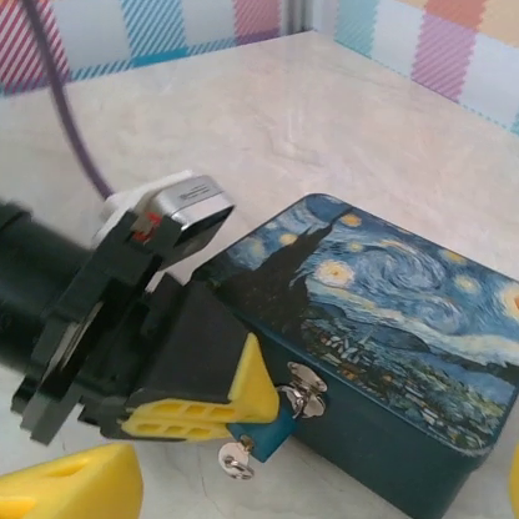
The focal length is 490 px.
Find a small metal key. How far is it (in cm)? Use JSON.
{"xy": [237, 457], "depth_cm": 21.5}
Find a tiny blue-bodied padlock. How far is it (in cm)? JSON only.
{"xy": [276, 428], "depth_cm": 22.6}
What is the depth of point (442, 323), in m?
0.263
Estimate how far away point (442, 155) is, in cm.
53.4
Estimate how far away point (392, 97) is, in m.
0.628
